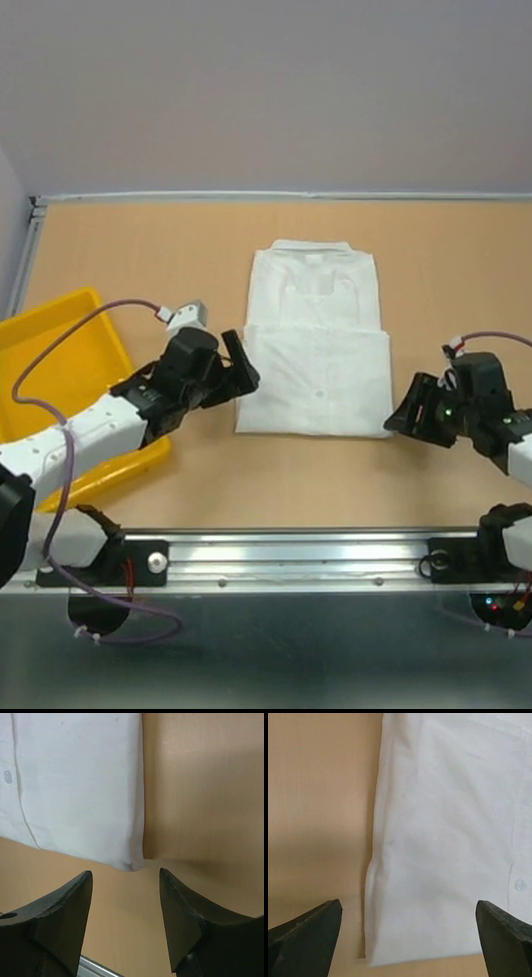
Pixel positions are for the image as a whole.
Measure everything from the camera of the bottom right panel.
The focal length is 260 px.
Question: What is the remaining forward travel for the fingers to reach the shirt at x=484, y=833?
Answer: Approx. 98mm

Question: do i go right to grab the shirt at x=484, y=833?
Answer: Yes

